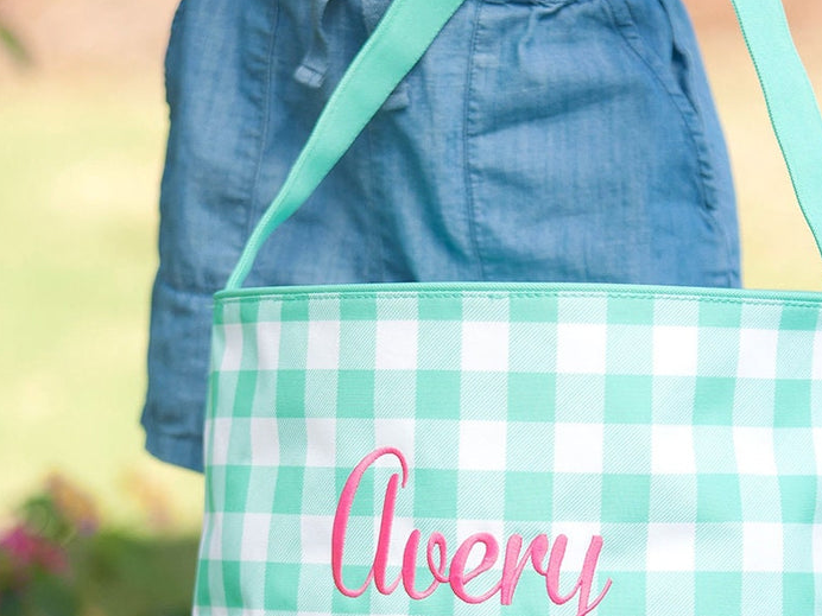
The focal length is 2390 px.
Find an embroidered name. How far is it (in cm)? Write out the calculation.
Pixel: (467, 560)
Endpoints: (334, 518), (598, 603)
Span in the image = √((598 − 334)² + (603 − 518)²) = 277 px
Real span ≈ 11.5 cm
Distance = focal length × real span / span in the image = 2390 × 11.5 / 277 = 99.2 cm
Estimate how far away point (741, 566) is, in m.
0.984
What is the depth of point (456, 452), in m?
0.998
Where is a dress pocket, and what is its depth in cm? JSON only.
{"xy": [672, 70], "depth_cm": 109.5}
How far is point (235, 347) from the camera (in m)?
1.061
